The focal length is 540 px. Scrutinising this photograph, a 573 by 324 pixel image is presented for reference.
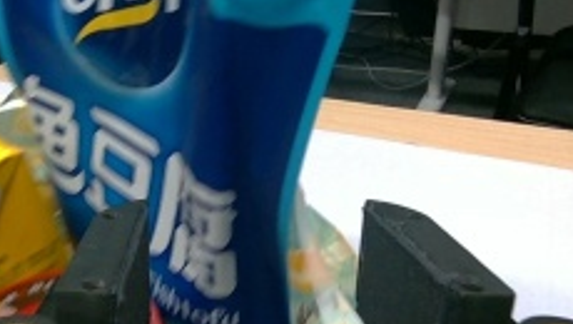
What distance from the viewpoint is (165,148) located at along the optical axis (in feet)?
0.500

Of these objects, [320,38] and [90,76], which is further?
[90,76]

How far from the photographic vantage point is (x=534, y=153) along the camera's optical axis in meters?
0.447

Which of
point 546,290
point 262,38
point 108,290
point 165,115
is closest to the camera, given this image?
point 108,290

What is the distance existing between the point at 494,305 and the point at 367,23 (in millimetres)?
2258

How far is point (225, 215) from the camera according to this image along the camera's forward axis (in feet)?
0.443

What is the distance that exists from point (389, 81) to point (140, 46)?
1.870 metres

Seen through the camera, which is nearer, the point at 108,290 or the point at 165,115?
the point at 108,290

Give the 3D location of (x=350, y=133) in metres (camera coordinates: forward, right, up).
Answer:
(0.484, 0.052, 0.024)

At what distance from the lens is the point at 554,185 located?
39.6 centimetres

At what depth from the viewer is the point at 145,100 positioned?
0.507 feet

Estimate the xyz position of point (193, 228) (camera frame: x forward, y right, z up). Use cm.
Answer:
(14.3, -2.5, -1.8)

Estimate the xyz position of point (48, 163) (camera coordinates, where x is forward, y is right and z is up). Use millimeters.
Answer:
(189, -87, 0)

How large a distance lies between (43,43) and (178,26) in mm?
62

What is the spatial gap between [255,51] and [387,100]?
177.8 cm

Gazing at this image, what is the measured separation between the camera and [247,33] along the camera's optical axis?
0.117m

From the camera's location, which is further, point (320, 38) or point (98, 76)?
point (98, 76)

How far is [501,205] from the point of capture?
37.9 cm

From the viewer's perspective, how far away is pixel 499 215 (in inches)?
14.60

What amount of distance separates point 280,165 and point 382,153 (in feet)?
1.032

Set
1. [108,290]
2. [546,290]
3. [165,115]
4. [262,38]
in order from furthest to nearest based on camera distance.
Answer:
[546,290], [165,115], [262,38], [108,290]

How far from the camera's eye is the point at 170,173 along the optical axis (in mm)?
152

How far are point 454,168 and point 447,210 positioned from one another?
5.0 centimetres
